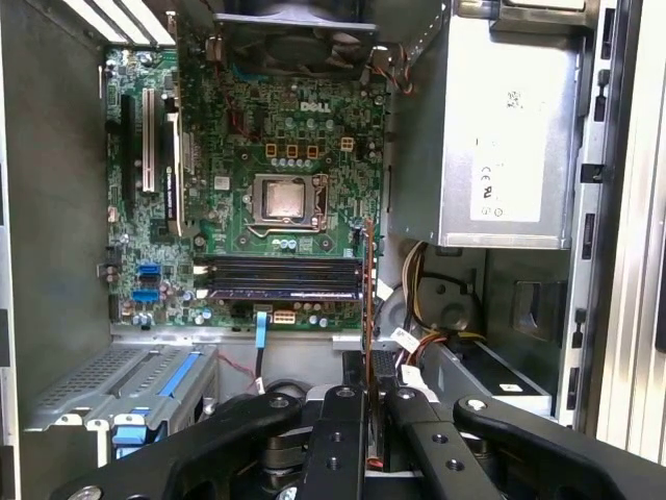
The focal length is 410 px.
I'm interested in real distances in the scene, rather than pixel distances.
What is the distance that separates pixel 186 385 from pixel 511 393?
0.226 metres

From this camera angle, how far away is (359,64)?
284mm

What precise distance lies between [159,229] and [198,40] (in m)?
0.163

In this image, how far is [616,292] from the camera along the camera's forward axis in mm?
236

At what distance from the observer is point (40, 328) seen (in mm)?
273

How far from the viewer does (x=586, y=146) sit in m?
0.231

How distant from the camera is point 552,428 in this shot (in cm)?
9.6

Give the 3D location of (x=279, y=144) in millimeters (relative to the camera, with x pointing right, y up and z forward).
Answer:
(-49, 98, 367)

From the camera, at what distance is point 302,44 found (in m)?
0.256

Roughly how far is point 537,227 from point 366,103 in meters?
0.196

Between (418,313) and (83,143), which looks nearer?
(83,143)

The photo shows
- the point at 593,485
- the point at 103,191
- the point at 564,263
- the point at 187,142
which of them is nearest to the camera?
the point at 593,485

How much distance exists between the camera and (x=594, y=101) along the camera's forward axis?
0.750ft

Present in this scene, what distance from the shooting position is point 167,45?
13.82 inches

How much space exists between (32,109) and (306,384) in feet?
1.033

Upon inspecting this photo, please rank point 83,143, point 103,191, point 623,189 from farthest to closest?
point 103,191 > point 83,143 > point 623,189

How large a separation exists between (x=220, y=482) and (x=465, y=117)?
0.217 m

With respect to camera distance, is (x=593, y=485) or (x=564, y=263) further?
(x=564, y=263)

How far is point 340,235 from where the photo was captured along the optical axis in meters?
0.379

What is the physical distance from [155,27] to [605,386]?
15.67 inches

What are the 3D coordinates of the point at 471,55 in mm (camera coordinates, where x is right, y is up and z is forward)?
(78, 112, 230)

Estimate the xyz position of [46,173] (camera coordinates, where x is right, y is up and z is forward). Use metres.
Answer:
(-0.198, 0.056, 0.280)
